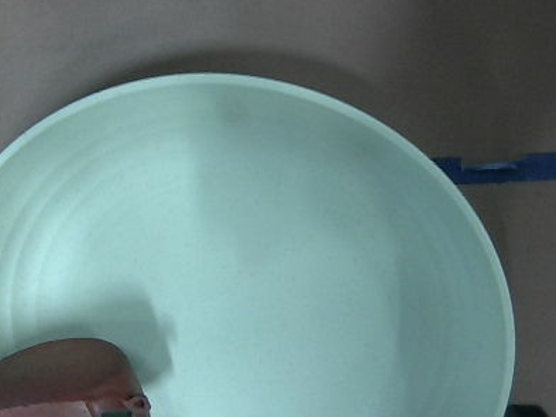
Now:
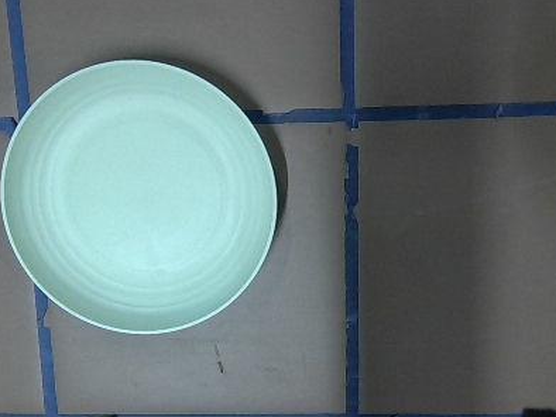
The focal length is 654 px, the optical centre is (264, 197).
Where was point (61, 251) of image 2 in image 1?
out of view
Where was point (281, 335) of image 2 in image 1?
out of view
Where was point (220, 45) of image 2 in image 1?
[378, 23]
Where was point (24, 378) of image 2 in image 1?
out of view
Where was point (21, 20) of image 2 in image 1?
out of view
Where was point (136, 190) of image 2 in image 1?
[200, 319]
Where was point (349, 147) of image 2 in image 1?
out of view
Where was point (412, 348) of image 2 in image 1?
out of view
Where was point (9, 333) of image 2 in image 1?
out of view
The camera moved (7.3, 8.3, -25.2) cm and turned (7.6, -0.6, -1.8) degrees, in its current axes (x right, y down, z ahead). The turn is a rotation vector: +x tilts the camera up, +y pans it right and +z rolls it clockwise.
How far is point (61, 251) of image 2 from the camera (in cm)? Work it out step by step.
Same point in image 1: out of view, so can't triangulate
Depth ≈ 49.4 cm
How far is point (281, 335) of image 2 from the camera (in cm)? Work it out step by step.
Same point in image 1: out of view, so can't triangulate
Depth ≈ 50.9 cm
